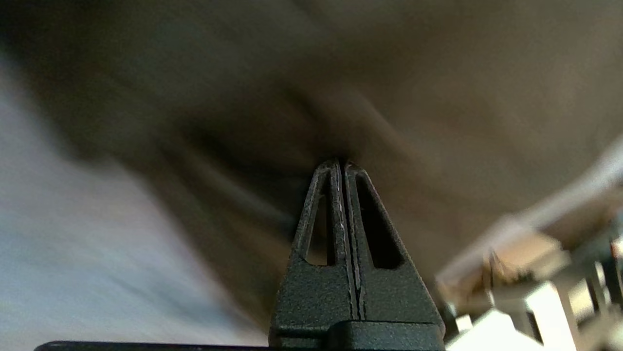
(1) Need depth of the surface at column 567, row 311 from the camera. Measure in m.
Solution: ~0.429 meters
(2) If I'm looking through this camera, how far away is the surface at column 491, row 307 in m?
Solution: ~0.435 meters
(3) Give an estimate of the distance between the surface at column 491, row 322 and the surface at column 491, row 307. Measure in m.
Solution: ~0.025 meters
